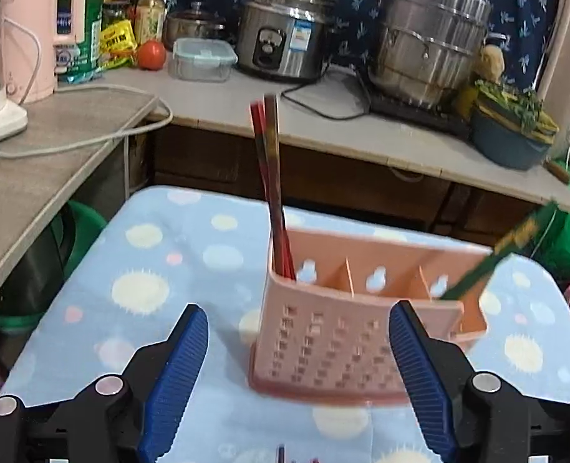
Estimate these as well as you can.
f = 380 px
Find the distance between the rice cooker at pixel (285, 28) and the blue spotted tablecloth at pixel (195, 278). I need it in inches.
approximately 27.1 in

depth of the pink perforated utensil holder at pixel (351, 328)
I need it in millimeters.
approximately 259 mm

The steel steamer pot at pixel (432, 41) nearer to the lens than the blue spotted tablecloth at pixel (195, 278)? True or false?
false

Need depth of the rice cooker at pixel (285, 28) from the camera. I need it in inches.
approximately 32.9 in

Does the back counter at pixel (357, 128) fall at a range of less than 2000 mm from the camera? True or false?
true

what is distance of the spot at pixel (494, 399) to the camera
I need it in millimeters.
approximately 70 mm

